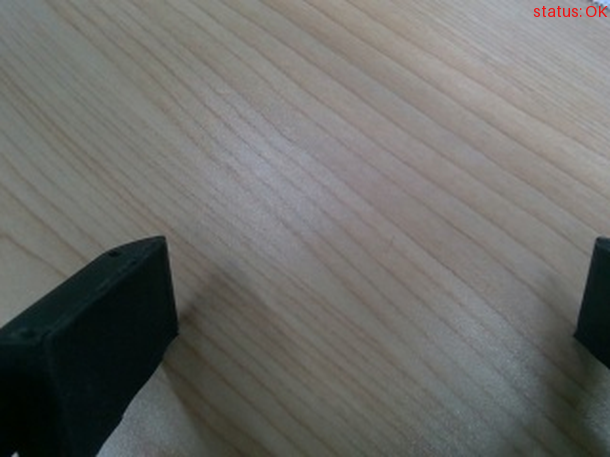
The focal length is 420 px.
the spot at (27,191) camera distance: 4.7 inches
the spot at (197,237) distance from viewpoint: 4.4 inches
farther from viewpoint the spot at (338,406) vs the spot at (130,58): The spot at (130,58)
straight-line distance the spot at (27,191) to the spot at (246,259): 2.6 inches
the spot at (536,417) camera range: 3.4 inches
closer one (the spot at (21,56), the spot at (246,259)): The spot at (246,259)
